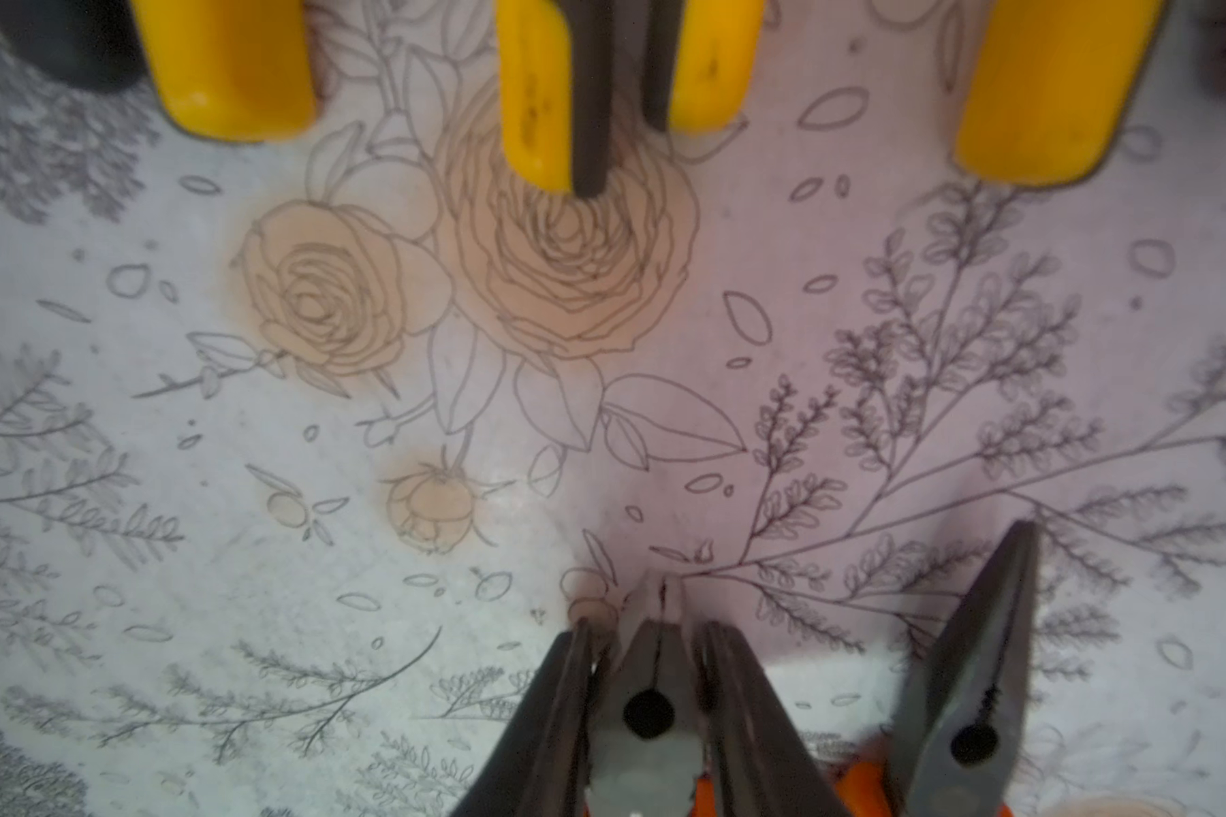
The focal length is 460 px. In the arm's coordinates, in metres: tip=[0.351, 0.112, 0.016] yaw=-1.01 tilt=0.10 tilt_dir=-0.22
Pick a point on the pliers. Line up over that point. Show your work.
Pliers: pixel (656, 707)
Spot straight below the gripper: (647, 661)
Gap right in the picture ≈ 0.001 m
Gap up in the picture ≈ 0.005 m, ignoring height (the point only appears below the landing spot because of the viewpoint)
Picture right, in the arm's axes = (cos(yaw), sin(yaw)) = (cos(-1.01), sin(-1.01)) = (0.532, -0.847)
Picture up, in the arm's axes = (-sin(yaw), cos(yaw)) = (0.847, 0.532)
Move = gap right · picture right + gap up · picture up = 0.001 · (0.532, -0.847) + 0.005 · (0.847, 0.532) = (0.005, 0.002) m
New position = tip + move = (0.351, 0.112) + (0.005, 0.002) = (0.356, 0.114) m
Distance to move = √(0.005² + 0.002²) = 0.005 m
Lined up to begin with (within 0.02 m)? 0.005 < 0.02, so yes
